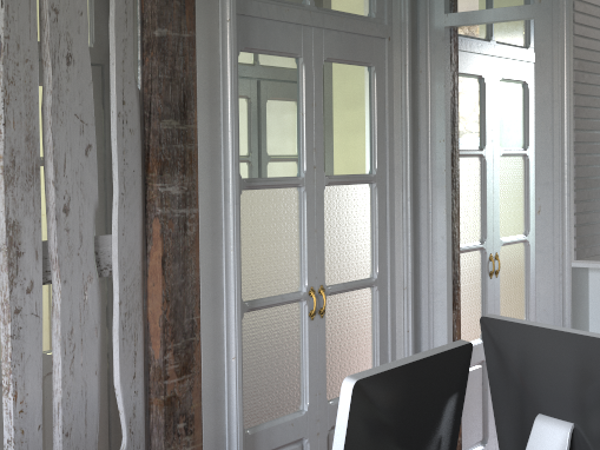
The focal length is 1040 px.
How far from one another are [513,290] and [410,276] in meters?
1.25

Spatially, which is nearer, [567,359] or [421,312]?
[567,359]

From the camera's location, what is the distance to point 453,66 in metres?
4.45

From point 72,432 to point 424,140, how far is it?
2.08 metres

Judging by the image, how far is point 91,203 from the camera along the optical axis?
288 centimetres

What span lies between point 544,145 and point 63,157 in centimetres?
203

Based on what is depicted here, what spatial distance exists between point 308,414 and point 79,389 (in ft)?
3.83

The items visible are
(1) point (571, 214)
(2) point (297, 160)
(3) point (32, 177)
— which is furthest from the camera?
(1) point (571, 214)

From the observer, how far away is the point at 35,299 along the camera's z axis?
2717mm

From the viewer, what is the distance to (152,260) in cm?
308

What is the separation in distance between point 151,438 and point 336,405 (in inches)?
40.4

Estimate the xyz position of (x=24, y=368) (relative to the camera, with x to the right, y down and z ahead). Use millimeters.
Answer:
(-720, 375, 2691)

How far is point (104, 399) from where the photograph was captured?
5.06 m

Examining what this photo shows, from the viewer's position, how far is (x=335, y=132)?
13.0 ft

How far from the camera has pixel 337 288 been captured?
3963 millimetres

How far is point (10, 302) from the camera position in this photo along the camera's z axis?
8.68 ft

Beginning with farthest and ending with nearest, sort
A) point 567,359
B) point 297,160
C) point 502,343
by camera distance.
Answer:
point 297,160 → point 502,343 → point 567,359

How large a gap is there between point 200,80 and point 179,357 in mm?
848

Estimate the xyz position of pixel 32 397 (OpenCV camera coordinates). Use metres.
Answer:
(-0.70, 0.46, 2.72)

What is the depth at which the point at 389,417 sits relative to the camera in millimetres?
1936

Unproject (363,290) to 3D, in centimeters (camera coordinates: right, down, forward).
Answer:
(25, 26, 414)

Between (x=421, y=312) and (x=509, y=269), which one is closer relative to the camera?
(x=421, y=312)

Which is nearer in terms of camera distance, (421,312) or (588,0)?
(588,0)
